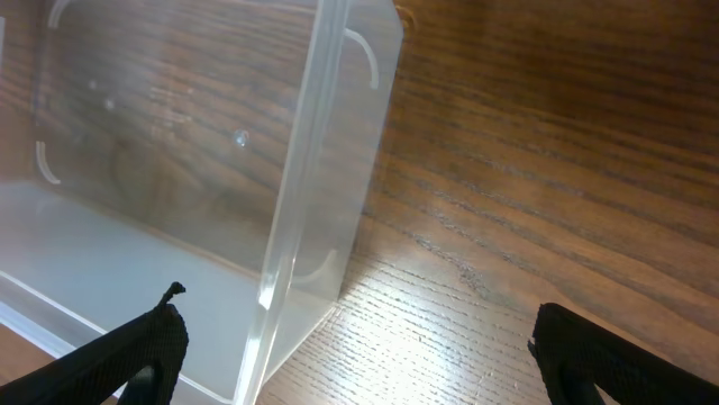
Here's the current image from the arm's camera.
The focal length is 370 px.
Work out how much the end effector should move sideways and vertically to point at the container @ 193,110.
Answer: Left by 0.107 m, up by 0.026 m
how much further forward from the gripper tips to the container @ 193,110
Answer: 0.167 m
